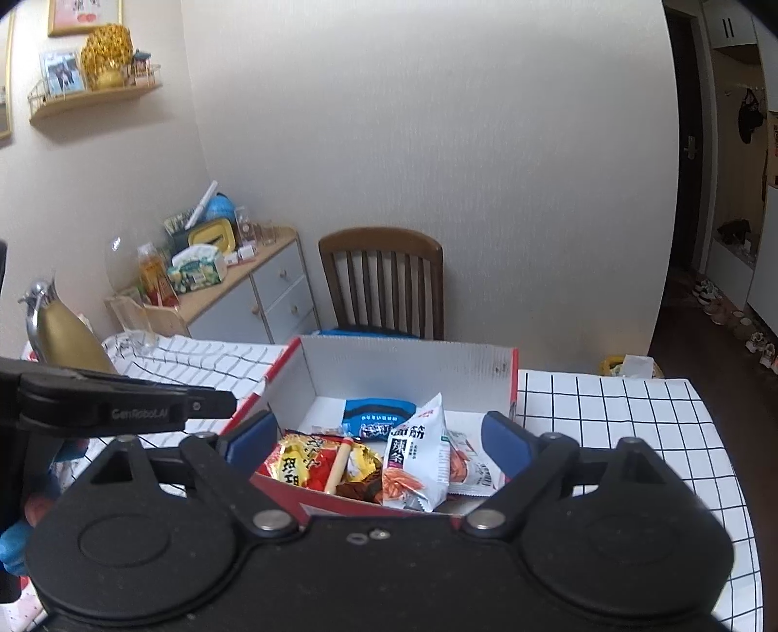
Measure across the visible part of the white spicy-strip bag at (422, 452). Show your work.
True size ≈ 6.0 cm
Edges: (386, 451), (450, 453)
Size in pixels = √((450 − 386)² + (453 − 451)²) = 64 px
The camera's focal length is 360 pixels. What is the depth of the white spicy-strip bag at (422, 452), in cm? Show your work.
Distance from the camera = focal length × true size / size in pixels = 360 × 6.0 / 64 = 33.8 cm
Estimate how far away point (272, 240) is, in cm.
118.0
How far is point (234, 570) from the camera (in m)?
0.043
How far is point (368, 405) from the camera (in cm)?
44.9
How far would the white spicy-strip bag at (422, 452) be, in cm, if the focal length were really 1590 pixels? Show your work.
Distance from the camera = focal length × true size / size in pixels = 1590 × 6.0 / 64 = 149.1 cm
